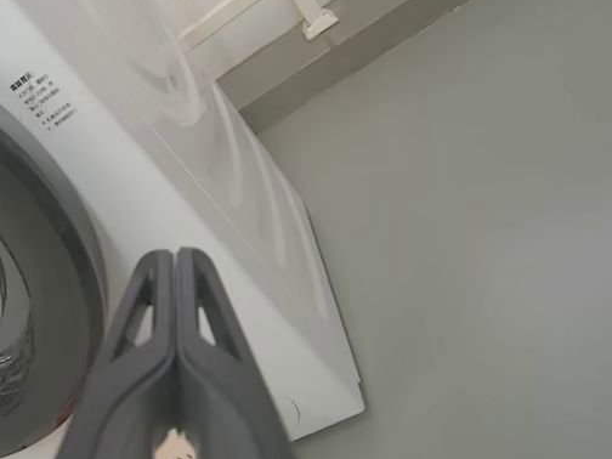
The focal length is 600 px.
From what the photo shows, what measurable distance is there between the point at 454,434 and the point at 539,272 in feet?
0.611

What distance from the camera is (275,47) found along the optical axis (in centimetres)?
121.3

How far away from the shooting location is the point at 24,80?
38.0cm

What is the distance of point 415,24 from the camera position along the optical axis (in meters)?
1.179

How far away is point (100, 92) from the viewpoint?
40.6cm

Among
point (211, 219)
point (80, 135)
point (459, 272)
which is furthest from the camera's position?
point (459, 272)

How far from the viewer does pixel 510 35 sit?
3.262 feet

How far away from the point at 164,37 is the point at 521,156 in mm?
456

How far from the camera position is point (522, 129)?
834mm

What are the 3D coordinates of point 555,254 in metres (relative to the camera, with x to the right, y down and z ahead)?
(0.238, 0.021, 0.674)

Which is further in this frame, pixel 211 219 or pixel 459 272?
pixel 459 272

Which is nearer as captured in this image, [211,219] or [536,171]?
[211,219]

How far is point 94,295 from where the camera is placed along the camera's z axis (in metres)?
0.453

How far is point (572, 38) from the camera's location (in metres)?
0.912

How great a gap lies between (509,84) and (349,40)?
0.336m

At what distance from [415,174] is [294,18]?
1.651 feet

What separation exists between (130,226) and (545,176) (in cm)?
50.2

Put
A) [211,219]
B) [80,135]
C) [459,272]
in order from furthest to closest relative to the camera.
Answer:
[459,272], [211,219], [80,135]

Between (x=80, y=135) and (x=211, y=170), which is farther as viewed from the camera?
(x=211, y=170)

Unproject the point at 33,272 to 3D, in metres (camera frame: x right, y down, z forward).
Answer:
(-0.213, 0.036, 0.439)

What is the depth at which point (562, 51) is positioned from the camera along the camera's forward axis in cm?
90.0

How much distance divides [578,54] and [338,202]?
1.211 feet

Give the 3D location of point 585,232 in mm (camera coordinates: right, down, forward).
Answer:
(266, 0, 674)
